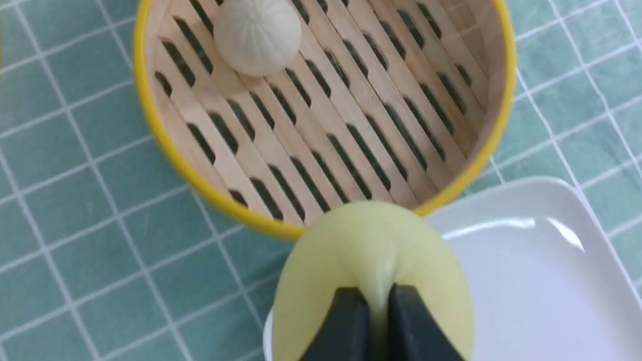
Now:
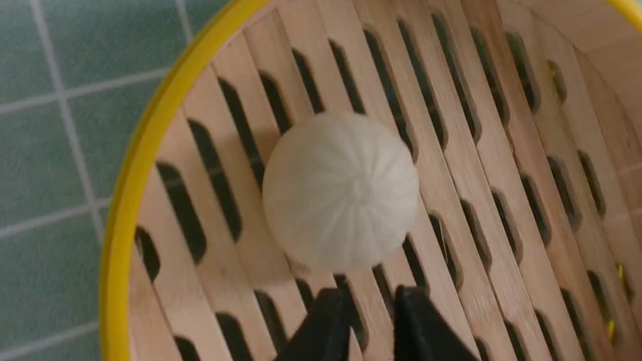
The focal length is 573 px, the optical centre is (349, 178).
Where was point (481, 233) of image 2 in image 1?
[360, 57]
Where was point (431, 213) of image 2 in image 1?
[325, 50]
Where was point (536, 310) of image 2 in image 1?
[403, 96]
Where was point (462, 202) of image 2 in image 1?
[344, 41]
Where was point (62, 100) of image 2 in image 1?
[112, 28]
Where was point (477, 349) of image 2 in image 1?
[367, 121]
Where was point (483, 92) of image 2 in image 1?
out of view
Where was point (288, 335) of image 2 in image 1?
[247, 120]
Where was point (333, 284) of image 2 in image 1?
[271, 92]
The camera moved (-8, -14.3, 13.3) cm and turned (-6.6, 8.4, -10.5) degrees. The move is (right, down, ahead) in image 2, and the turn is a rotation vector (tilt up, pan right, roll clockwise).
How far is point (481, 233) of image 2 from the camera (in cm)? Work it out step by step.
In image 1: (360, 57)
Lens distortion: small
Without the rotation = (360, 57) rotated by (6.6, -8.4, 10.5) degrees = (304, -18)
Disparity in y = -18 - 233 = -251 px
Pixels from centre = -18 - 178 = -196 px
Depth = (focal length * move down - pixels from centre * move ahead) / disparity = (573 * (-14.3) - (-196) * 13.3) / (-251) = (-8193.9 - (-2606.8)) / (-251) = -5587.1 / (-251) = 22.3 cm
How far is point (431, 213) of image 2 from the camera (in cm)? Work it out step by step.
In image 1: (325, 50)
Lens distortion: small
Without the rotation = (325, 50) rotated by (6.6, -8.4, 10.5) degrees = (269, -34)
Disparity in y = -34 - 213 = -247 px
Pixels from centre = -34 - 178 = -212 px
Depth = (focal length * move down - pixels from centre * move ahead) / disparity = (573 * (-14.3) - (-212) * 13.3) / (-247) = (-8193.9 - (-2819.6)) / (-247) = -5374.3 / (-247) = 21.8 cm
